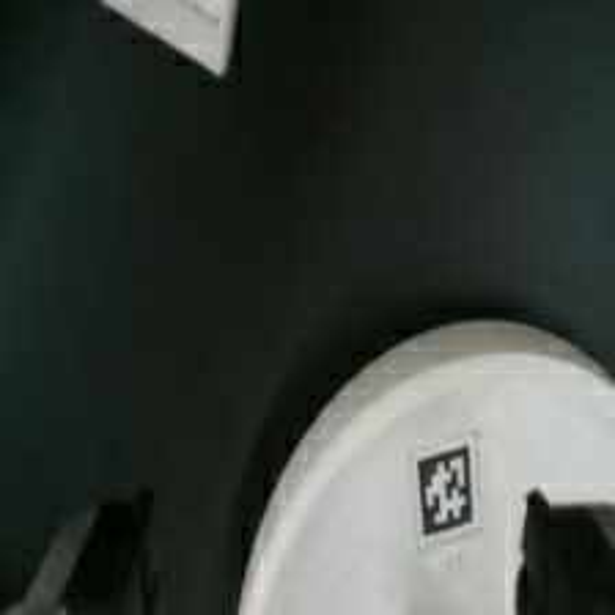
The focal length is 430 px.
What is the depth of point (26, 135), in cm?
15.0
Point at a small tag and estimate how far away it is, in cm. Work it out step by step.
Location: (446, 479)
Edges: (414, 493), (477, 487)
Apparent size = sqrt((477 - 414)**2 + (493 - 487)**2) = 63 px
Actual size ~ 2.6 cm
Distance from the camera = focal length * actual size / apparent size = 430 * 2.6 / 63 = 17.7 cm
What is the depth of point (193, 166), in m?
0.15
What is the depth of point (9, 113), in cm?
14.9
